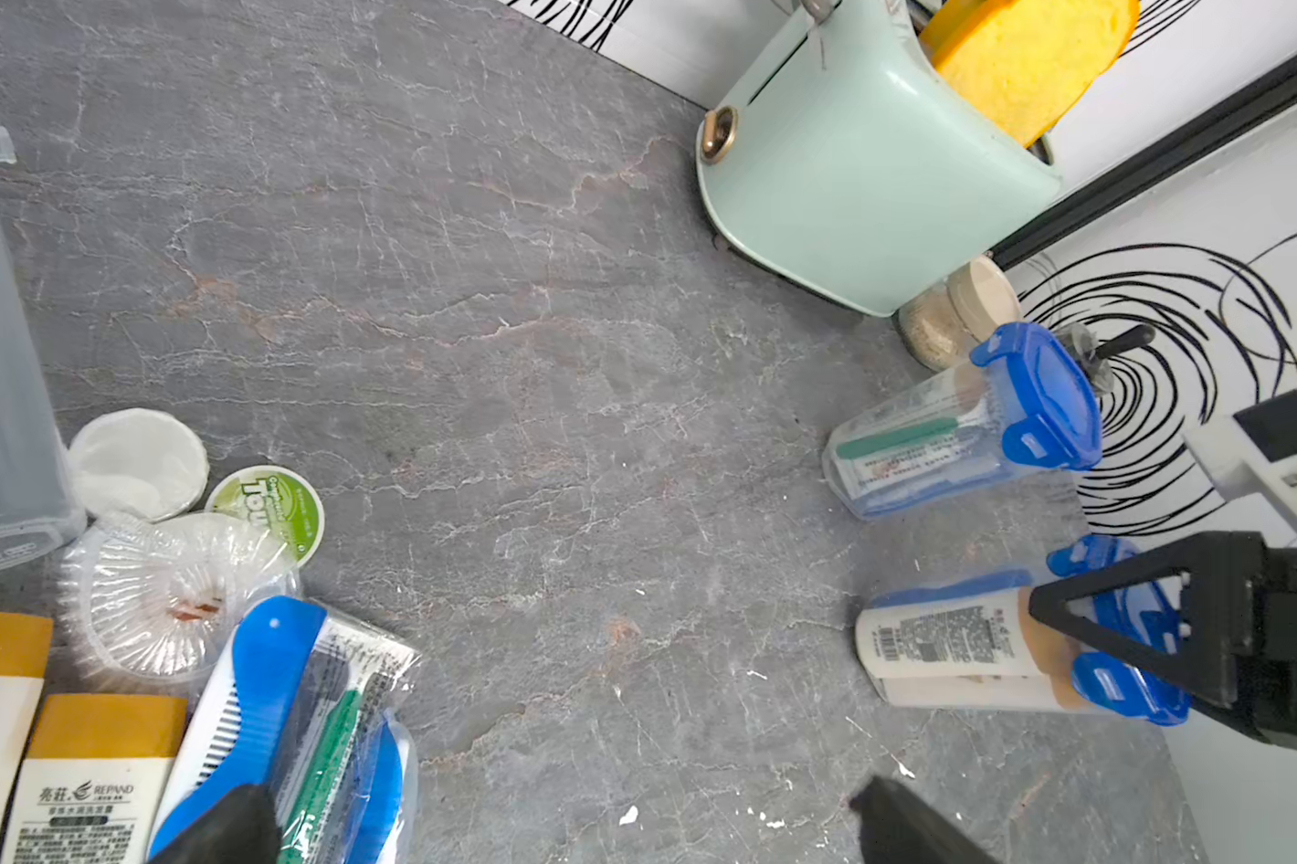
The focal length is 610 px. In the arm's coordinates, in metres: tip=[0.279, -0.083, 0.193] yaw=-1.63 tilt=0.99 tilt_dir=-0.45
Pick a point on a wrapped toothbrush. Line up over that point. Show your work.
Wrapped toothbrush: pixel (337, 747)
Spot straight below the gripper: (338, 771)
Offset right in the picture ≈ -0.001 m
Offset up in the picture ≈ 0.008 m
Picture right, in the arm's axes = (cos(yaw), sin(yaw)) = (cos(-1.63), sin(-1.63)) = (-0.059, -0.998)
Picture up, in the arm's axes = (-sin(yaw), cos(yaw)) = (0.998, -0.059)
Move = offset right × picture right + offset up × picture up = -0.001 × (-0.059, -0.998) + 0.008 × (0.998, -0.059) = (0.008, 0.001) m
New position = tip + move = (0.279, -0.083) + (0.008, 0.001) = (0.287, -0.082) m
Length of the move = √(0.008² + 0.001²) = 0.008 m
Lined up before the move (within 0.02 m)? 0.008 < 0.02, so yes
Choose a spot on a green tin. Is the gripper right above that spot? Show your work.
Green tin: pixel (267, 511)
Spot straight below the gripper: (338, 771)
Offset right in the picture ≈ -0.040 m
Offset up in the picture ≈ 0.093 m
Picture right, in the arm's axes = (cos(yaw), sin(yaw)) = (cos(-1.63), sin(-1.63)) = (-0.059, -0.998)
Picture up, in the arm's axes = (-sin(yaw), cos(yaw)) = (0.998, -0.059)
Move = offset right × picture right + offset up × picture up = -0.040 × (-0.059, -0.998) + 0.093 × (0.998, -0.059) = (0.095, 0.034) m
New position = tip + move = (0.279, -0.083) + (0.095, 0.034) = (0.374, -0.049) m
Length of the move = √(0.095² + 0.034²) = 0.101 m
Lined up (within 0.02 m)? 0.101 ≥ 0.02, so no
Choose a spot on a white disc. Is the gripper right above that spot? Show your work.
White disc: pixel (137, 463)
Spot straight below the gripper: (338, 771)
Offset right in the picture ≈ -0.088 m
Offset up in the picture ≈ 0.104 m
Picture right, in the arm's axes = (cos(yaw), sin(yaw)) = (cos(-1.63), sin(-1.63)) = (-0.059, -0.998)
Picture up, in the arm's axes = (-sin(yaw), cos(yaw)) = (0.998, -0.059)
Move = offset right × picture right + offset up × picture up = -0.088 × (-0.059, -0.998) + 0.104 × (0.998, -0.059) = (0.109, 0.082) m
New position = tip + move = (0.279, -0.083) + (0.109, 0.082) = (0.388, -0.001) m
Length of the move = √(0.109² + 0.082²) = 0.136 m
Lined up (within 0.02 m)? 0.136 ≥ 0.02, so no
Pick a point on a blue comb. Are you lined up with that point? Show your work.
Blue comb: pixel (252, 682)
Spot straight below the gripper: (338, 771)
Offset right in the picture ≈ -0.034 m
Offset up in the picture ≈ 0.028 m
Picture right, in the arm's axes = (cos(yaw), sin(yaw)) = (cos(-1.63), sin(-1.63)) = (-0.059, -0.998)
Picture up, in the arm's axes = (-sin(yaw), cos(yaw)) = (0.998, -0.059)
Move = offset right × picture right + offset up × picture up = -0.034 × (-0.059, -0.998) + 0.028 × (0.998, -0.059) = (0.030, 0.032) m
New position = tip + move = (0.279, -0.083) + (0.030, 0.032) = (0.309, -0.051) m
Length of the move = √(0.030² + 0.032²) = 0.044 m
Lined up (within 0.02 m)? 0.044 ≥ 0.02, so no
